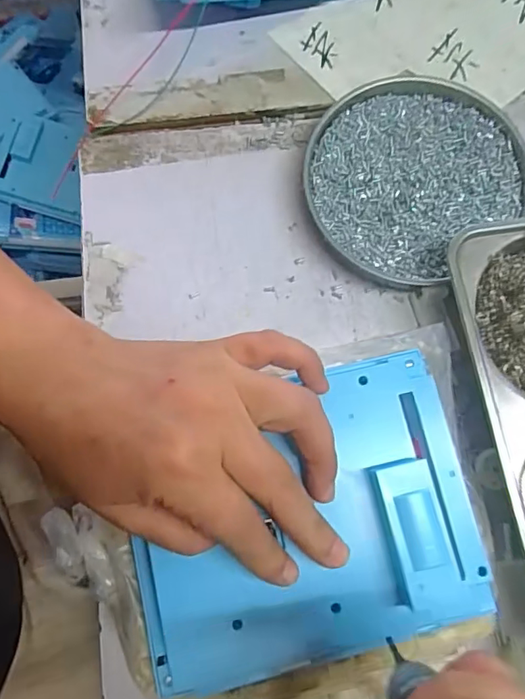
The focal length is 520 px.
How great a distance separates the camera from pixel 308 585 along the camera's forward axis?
0.237m

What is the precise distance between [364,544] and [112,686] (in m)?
0.157

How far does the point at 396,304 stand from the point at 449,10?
0.716 feet

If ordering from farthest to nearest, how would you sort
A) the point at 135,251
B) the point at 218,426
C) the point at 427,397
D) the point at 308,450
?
the point at 135,251 > the point at 427,397 > the point at 308,450 > the point at 218,426

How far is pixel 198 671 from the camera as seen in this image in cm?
23.4

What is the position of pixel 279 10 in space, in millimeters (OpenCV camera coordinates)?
(12, -237, 358)

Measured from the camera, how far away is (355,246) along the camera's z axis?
321 mm

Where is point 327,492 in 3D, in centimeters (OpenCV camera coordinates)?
(3.0, 6.4, 23.4)

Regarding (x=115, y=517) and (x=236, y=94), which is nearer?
(x=115, y=517)

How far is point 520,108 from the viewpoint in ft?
1.137

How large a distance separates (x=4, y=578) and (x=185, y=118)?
32.1 centimetres

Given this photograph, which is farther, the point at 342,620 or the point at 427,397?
the point at 427,397

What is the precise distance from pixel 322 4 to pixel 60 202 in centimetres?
46.3

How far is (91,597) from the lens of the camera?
34.3 centimetres

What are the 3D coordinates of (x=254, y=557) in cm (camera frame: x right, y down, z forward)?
(-0.3, 8.7, 21.7)

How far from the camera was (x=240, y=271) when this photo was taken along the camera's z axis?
327 mm

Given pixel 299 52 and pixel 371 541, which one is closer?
pixel 371 541

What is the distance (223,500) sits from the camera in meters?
0.199

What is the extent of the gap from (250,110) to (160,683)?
0.330 meters

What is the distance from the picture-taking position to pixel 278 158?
344 mm

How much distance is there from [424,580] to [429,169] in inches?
9.60

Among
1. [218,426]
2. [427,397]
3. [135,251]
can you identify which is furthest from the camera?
[135,251]

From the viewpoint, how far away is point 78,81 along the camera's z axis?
0.851m
